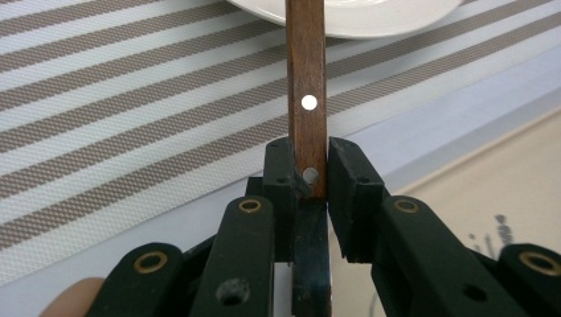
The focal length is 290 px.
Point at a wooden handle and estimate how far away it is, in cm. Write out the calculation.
Pixel: (308, 82)
Opposite edges: (289, 100), (324, 99)
Apparent span = √((324 − 289)² + (100 − 99)²) = 35 px
Actual span ≈ 1.2 cm
Distance = focal length × actual span ÷ apparent span = 290 × 1.2 ÷ 35 = 9.9 cm
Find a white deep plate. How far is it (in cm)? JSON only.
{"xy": [359, 19], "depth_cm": 16.2}
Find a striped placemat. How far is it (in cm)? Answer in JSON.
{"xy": [143, 81], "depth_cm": 16.1}
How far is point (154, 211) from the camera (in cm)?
14.0
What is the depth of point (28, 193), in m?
0.135
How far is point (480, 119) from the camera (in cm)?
18.8
